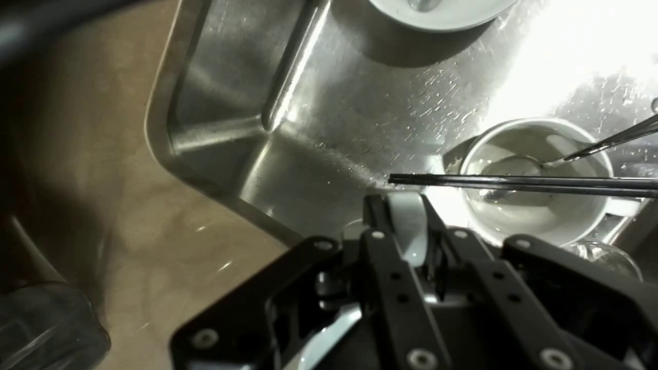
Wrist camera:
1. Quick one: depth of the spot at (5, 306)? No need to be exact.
About 0.28 meters.
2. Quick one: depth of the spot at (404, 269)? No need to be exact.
About 0.10 meters.
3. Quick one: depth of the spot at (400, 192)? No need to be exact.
About 0.16 meters.
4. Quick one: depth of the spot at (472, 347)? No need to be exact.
About 0.08 meters.
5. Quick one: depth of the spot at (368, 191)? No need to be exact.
About 0.41 meters.
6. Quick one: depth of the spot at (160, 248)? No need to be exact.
About 0.27 meters.
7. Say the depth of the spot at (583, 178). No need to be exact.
About 0.28 meters.
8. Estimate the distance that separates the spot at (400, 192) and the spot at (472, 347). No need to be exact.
It's about 0.08 meters.
